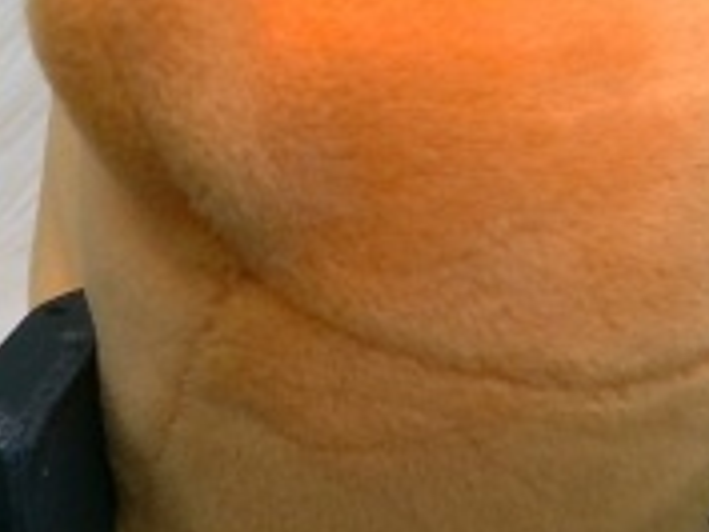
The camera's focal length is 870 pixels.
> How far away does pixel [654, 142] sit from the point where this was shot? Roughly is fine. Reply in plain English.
Looks like 0.06 metres.
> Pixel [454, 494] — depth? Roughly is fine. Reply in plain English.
About 0.07 metres.
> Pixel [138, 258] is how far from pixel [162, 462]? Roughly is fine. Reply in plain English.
That's roughly 0.02 metres.
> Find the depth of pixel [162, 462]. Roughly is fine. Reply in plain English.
About 0.07 metres.
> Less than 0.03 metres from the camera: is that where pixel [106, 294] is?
No
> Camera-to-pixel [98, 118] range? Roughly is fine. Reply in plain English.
About 0.06 metres.
